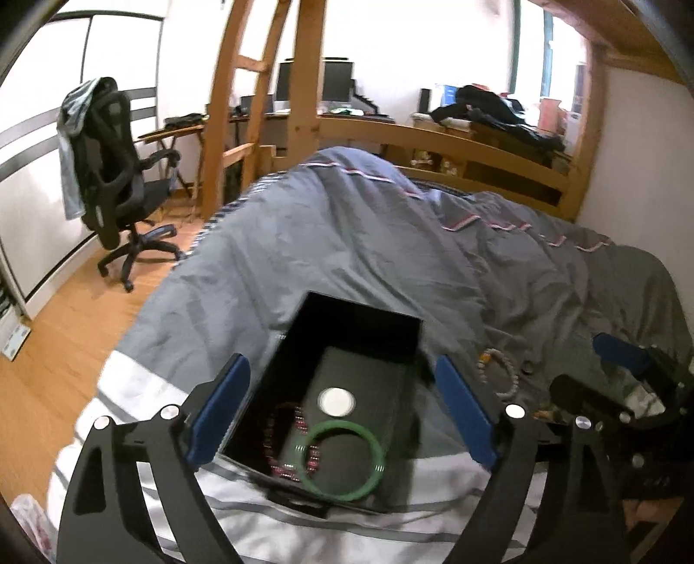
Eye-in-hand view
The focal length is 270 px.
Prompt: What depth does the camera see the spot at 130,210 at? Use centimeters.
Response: Around 91.0 centimeters.

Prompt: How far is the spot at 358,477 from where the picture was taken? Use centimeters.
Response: I'd say 18.6 centimeters.

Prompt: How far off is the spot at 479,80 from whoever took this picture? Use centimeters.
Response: Close to 132.0 centimeters.

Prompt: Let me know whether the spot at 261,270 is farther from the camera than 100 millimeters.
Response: Yes.

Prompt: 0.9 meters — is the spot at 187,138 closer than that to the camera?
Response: No.

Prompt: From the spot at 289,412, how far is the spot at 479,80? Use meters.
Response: approx 2.229 meters

